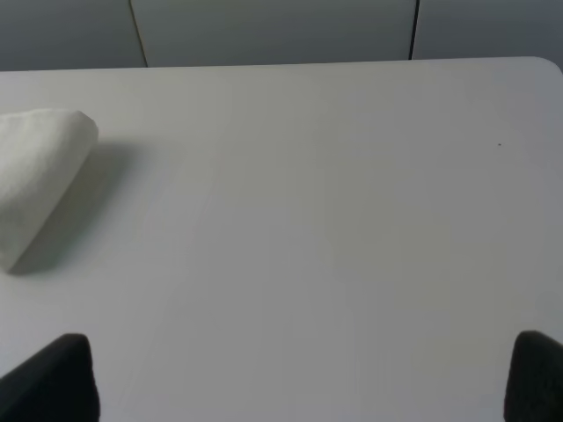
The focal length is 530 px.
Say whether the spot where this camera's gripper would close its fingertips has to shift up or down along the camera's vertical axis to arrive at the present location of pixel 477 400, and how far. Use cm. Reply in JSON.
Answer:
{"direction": "down", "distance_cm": 9.6}

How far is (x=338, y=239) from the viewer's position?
1.512 feet

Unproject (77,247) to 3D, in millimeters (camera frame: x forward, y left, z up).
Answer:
(467, 176, -28)

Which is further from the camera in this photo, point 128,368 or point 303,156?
point 303,156

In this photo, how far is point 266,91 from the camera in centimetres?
60.3

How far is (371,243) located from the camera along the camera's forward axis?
456 millimetres

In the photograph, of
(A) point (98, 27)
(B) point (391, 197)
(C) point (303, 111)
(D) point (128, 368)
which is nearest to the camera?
(D) point (128, 368)

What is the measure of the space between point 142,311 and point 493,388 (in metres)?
0.26

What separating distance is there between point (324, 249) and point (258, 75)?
0.27 m

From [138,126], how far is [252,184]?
0.506 ft

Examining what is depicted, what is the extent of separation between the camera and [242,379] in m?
0.38

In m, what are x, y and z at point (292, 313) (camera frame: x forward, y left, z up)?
(0.416, -0.010, -0.077)

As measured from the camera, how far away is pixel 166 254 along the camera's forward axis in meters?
0.46

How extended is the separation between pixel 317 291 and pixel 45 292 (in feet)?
0.73

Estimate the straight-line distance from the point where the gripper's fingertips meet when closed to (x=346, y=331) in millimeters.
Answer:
293

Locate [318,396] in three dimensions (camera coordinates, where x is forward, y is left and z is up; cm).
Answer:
(37.2, -2.7, -12.7)

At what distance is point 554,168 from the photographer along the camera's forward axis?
50.4 cm

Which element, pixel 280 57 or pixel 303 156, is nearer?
pixel 303 156

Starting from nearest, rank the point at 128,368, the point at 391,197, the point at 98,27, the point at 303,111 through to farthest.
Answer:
1. the point at 128,368
2. the point at 391,197
3. the point at 303,111
4. the point at 98,27

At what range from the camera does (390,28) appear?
71.7cm

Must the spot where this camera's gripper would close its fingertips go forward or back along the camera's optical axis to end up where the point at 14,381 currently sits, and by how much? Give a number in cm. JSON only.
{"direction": "back", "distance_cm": 2.6}

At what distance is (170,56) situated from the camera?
78.2 cm

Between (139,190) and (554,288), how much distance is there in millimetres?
370

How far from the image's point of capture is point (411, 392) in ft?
1.22

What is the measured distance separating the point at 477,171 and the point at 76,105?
434 millimetres

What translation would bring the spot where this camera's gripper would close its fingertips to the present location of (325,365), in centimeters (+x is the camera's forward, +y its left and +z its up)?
(26.7, -2.9, -7.9)
